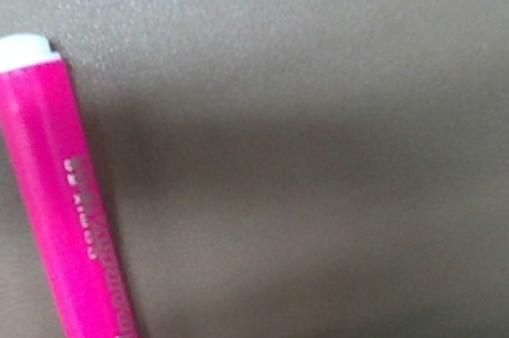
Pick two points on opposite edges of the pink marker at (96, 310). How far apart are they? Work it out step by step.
Real size ≈ 1.5 cm
Edge pixels: (61, 321), (128, 301)
Size in pixels = √((128 − 61)² + (321 − 301)²) = 70 px
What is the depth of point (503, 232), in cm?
13.5
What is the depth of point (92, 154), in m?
0.13
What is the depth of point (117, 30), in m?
0.12
